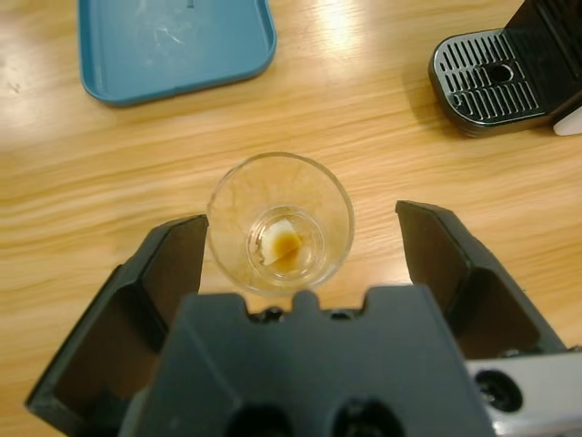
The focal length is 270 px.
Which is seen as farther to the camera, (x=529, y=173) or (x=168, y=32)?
(x=168, y=32)

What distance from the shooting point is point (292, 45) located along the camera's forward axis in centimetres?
24.1

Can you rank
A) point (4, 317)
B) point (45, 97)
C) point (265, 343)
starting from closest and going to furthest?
point (265, 343) → point (4, 317) → point (45, 97)

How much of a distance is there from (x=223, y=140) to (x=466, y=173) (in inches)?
7.92

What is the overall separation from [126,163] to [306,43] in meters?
0.188

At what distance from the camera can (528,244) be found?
20.8cm

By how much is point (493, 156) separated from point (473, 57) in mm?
79

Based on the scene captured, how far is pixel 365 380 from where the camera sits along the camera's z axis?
43mm

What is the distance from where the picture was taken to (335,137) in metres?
0.224

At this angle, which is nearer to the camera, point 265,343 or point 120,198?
point 265,343

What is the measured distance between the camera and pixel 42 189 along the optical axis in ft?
0.710

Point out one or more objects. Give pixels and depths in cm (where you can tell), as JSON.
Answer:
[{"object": "clear glass tumbler", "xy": [279, 221]}, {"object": "coffee", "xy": [286, 243], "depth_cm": 20.2}]

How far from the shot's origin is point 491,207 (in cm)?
21.3

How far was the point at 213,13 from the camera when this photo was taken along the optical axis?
0.246m

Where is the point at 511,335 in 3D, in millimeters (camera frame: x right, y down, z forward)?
(53, 24, 66)

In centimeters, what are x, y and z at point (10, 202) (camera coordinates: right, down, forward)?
(-23.5, -2.8, 21.5)

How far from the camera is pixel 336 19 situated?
247mm
